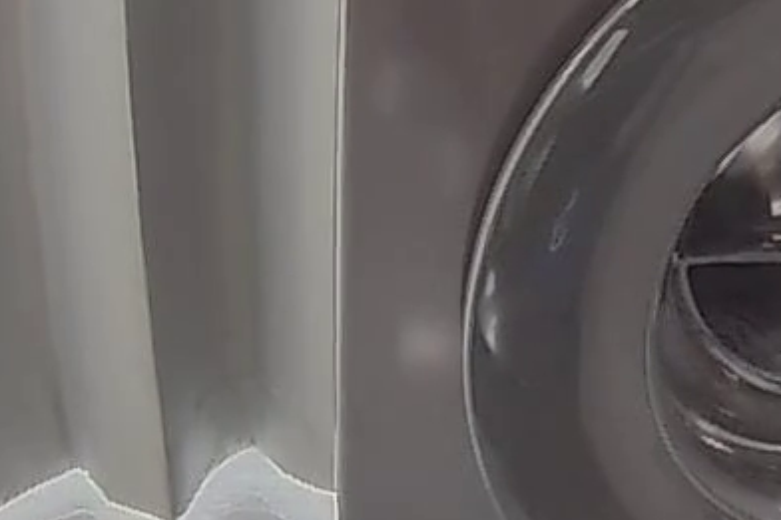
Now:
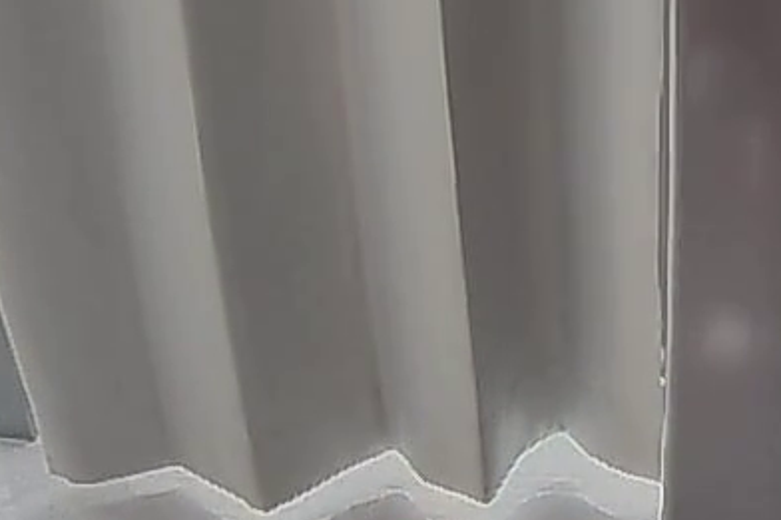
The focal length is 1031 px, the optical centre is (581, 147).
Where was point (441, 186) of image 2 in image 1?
[125, 193]
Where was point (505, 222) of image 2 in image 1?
[191, 231]
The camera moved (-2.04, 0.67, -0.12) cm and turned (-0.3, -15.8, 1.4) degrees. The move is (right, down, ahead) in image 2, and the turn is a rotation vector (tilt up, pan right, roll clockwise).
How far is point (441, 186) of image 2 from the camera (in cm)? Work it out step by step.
Same point in image 1: (125, 193)
Lens distortion: too large to triangulate
Estimated depth ≈ 88.8 cm
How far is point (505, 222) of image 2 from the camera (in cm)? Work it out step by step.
Same point in image 1: (191, 231)
Lens distortion: too large to triangulate
Estimated depth ≈ 92.9 cm
